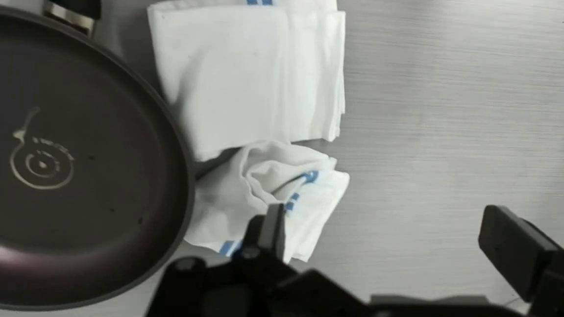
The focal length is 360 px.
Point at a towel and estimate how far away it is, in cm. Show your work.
Location: (249, 59)
Opposite edges: (160, 80), (343, 80)
Apparent size = 343 - 160 = 183 px
Physical size ≈ 18.4 cm
Distance from the camera = focal length × physical size / apparent size = 360 × 18.4 / 183 = 36.2 cm
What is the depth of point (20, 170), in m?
0.385
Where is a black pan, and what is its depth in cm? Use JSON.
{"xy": [96, 178], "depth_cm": 40.1}
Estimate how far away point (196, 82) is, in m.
0.348
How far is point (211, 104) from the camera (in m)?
0.360
